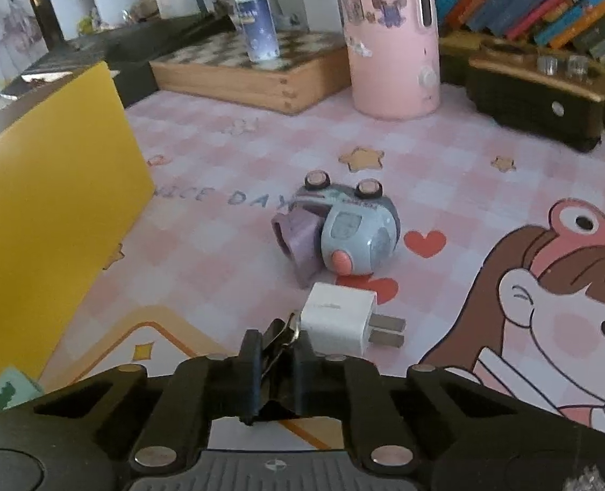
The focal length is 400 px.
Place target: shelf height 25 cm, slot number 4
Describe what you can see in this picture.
Your black gripper is over a pink checked surface with cartoon prints, where a white plug, a small toy vehicle lying tipped over, a pink cup-like container and a wooden box with a checkered top can be seen.
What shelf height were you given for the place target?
25 cm
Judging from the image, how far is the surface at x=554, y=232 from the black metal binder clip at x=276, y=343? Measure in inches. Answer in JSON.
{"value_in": 7.4}
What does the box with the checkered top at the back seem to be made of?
Wood
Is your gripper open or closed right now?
It looks closed or nearly closed, with the fingers brought together around a small dark object.
